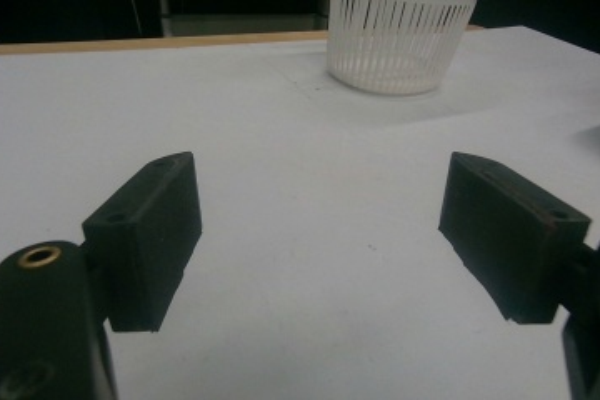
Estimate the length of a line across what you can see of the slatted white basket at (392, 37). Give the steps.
Real size ~ 11.9 cm
Edge pixels: (329, 47), (455, 47)
Size in pixels = 455 - 329 = 126 px
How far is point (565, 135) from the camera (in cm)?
32.9
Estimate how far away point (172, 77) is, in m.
0.331
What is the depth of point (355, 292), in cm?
16.9
